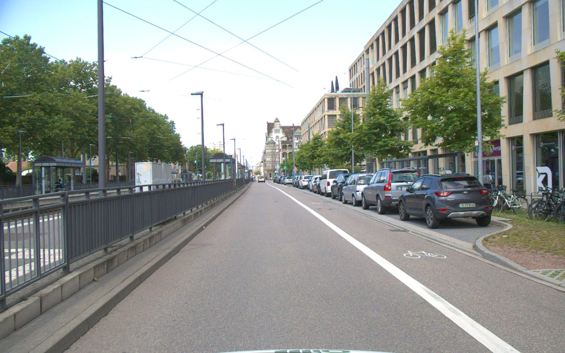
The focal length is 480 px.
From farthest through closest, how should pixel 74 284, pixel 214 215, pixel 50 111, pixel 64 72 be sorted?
pixel 64 72 > pixel 50 111 > pixel 214 215 > pixel 74 284

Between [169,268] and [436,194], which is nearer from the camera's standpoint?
[169,268]

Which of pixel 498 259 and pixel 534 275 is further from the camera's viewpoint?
pixel 498 259

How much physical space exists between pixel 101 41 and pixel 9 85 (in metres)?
52.6

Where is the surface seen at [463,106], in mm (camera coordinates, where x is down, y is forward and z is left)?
(-2922, 21509, -7964)

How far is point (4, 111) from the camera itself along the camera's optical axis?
48645 millimetres

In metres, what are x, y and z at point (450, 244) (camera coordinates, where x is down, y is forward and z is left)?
(1.51, 10.72, -3.68)

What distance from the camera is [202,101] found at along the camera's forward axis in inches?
812

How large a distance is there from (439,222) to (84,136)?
57.5 metres

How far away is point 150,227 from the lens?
401 inches

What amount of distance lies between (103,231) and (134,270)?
0.83 metres

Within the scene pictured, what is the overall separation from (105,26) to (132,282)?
4069 millimetres

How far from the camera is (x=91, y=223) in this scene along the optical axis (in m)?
6.48

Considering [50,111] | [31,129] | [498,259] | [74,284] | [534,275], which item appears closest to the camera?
[74,284]

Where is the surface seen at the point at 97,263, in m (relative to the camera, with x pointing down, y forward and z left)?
(1.13, 6.29, 2.51)

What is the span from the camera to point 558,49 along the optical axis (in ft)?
43.1

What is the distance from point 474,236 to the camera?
12.0m

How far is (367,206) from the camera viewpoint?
21856mm

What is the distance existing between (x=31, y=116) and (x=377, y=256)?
4935 centimetres

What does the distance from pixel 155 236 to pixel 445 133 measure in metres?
16.7

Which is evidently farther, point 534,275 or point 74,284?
point 534,275

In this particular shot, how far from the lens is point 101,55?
24.9 feet

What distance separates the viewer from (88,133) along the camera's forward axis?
62026 millimetres
